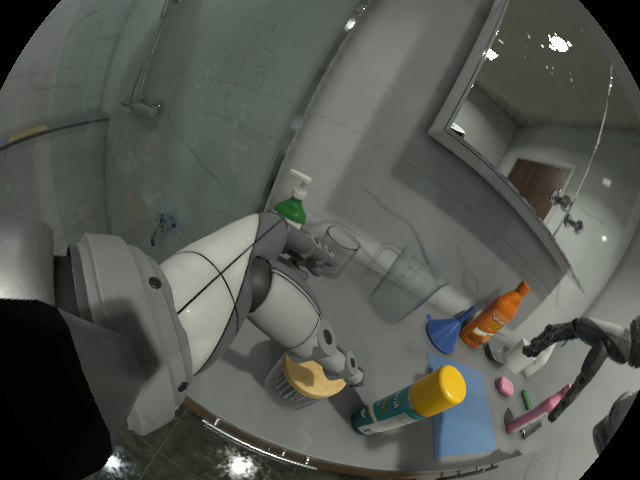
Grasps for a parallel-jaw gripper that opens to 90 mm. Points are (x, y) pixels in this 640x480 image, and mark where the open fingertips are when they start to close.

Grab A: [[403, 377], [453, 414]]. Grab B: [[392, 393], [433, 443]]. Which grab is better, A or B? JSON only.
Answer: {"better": "A", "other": "misses"}

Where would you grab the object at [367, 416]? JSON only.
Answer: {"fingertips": [[420, 369], [442, 420]]}

